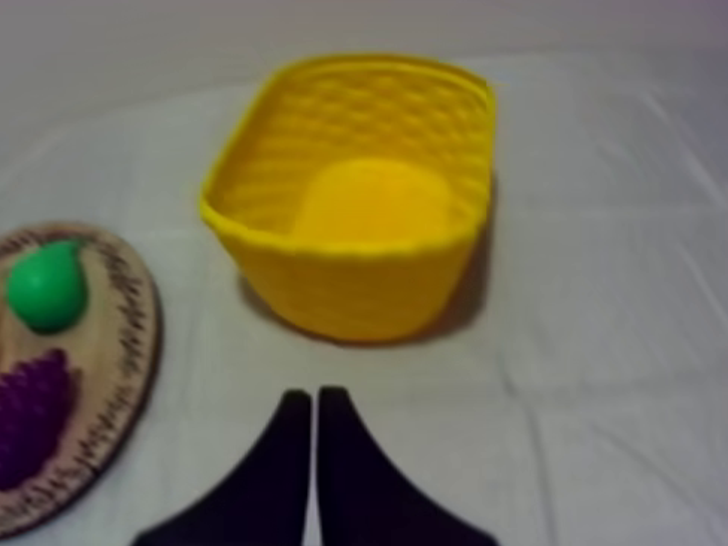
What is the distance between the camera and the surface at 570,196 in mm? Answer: 486
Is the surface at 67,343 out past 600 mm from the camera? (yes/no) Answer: No
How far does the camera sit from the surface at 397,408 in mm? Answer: 371
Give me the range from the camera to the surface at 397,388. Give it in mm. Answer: 380
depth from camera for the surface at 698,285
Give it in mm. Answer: 413
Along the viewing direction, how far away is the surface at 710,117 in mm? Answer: 558
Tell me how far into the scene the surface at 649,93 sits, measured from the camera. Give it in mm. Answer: 591
